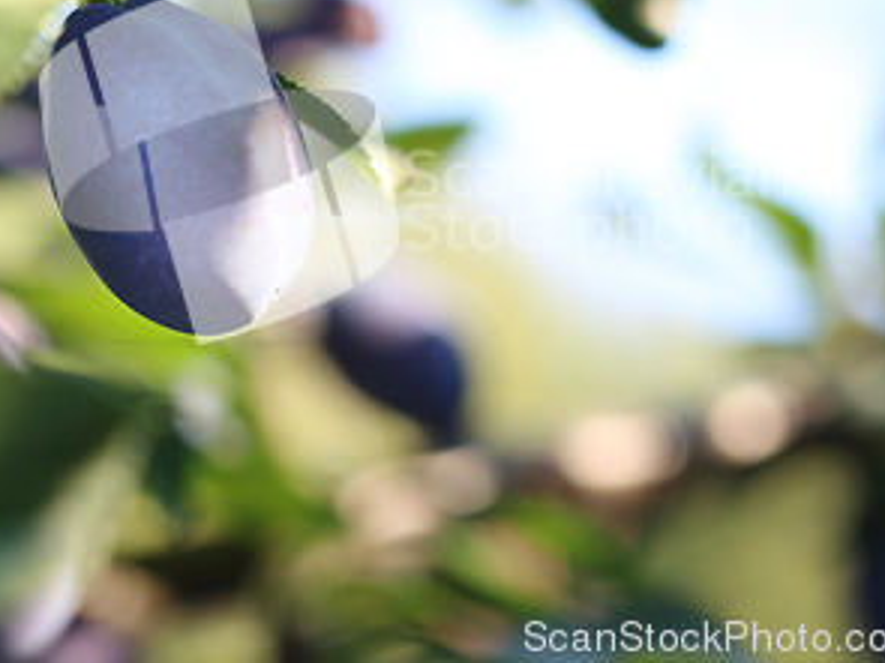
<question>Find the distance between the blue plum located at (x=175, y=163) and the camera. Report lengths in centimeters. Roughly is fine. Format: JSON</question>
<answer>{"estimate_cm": 18}</answer>
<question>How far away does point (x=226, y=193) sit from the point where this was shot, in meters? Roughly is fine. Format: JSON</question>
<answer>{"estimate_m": 0.18}</answer>
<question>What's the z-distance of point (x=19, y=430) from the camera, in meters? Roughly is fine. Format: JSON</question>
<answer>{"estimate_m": 0.16}</answer>
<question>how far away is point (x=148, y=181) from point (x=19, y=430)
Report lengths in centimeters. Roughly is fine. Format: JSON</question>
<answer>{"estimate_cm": 3}</answer>
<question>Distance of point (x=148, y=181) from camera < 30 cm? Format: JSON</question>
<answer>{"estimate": true}</answer>
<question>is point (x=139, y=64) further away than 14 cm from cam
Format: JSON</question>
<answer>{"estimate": true}</answer>
